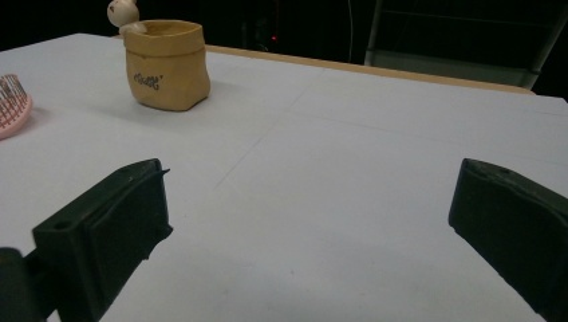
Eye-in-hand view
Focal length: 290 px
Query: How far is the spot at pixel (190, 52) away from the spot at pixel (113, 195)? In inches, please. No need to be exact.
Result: ~10 in.
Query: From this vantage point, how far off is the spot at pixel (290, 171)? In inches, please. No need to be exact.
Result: ~9 in.
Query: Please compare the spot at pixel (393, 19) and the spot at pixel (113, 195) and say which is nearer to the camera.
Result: The spot at pixel (113, 195).
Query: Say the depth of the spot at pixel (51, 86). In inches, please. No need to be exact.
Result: ~14 in.
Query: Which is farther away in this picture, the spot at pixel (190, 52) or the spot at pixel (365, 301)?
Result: The spot at pixel (190, 52).
